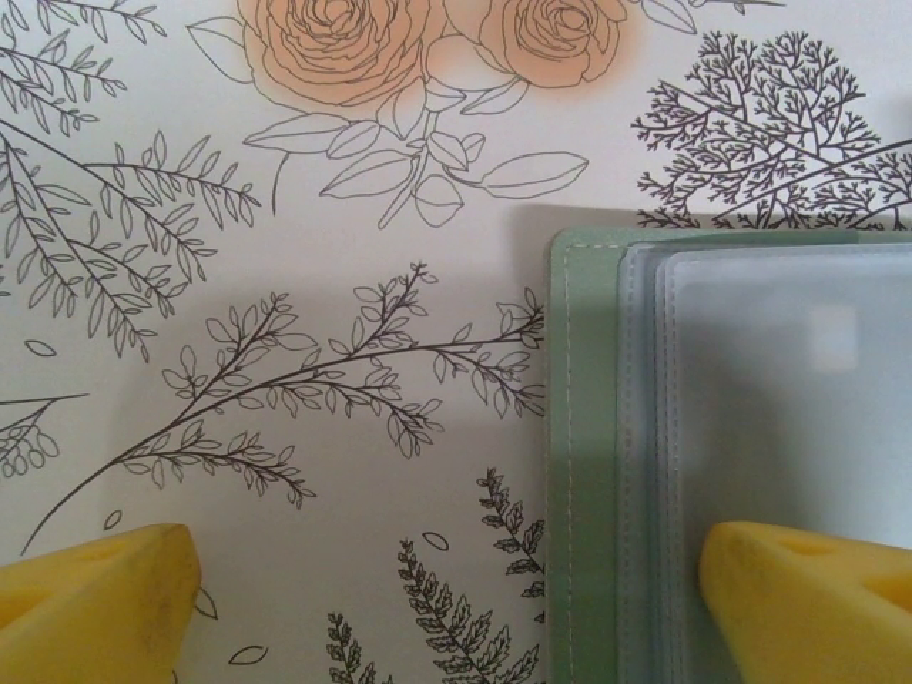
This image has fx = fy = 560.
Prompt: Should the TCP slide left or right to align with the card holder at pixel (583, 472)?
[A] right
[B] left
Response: A

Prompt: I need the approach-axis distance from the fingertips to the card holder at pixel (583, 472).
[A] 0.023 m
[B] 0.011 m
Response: B

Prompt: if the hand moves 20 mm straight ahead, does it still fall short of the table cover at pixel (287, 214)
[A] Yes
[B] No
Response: A

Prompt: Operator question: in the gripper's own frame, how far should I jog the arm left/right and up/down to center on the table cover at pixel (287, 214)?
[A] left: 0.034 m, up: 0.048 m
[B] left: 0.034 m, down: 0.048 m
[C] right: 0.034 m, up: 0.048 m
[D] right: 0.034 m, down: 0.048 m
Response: A

